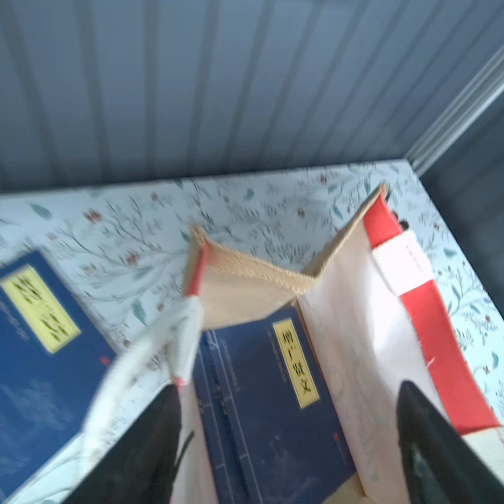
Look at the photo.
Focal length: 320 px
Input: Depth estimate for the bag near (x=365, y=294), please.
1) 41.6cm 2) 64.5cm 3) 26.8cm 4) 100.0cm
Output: 3
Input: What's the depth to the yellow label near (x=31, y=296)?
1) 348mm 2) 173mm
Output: 1
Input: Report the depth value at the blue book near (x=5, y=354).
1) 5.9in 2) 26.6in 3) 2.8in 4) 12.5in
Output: 4
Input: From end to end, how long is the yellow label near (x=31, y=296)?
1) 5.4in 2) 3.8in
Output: 2
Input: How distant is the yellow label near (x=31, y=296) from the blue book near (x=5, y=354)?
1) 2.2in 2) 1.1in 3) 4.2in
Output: 1
